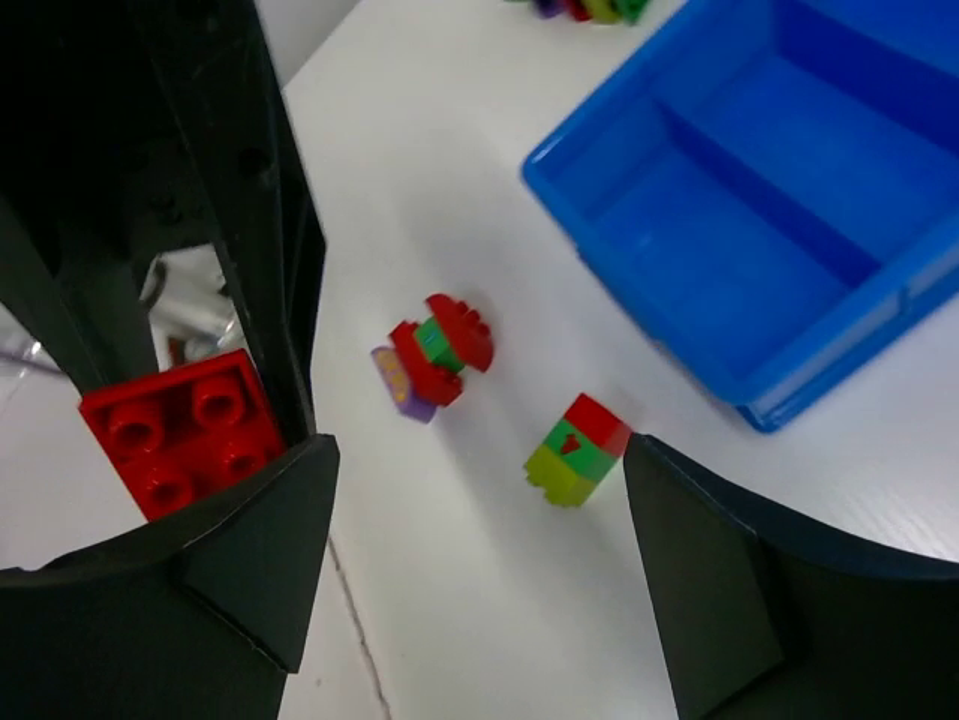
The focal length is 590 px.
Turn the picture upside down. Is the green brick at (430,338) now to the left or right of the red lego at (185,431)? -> Left.
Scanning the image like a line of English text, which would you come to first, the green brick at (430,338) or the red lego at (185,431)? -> The red lego.
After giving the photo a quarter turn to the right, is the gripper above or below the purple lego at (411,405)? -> Below.
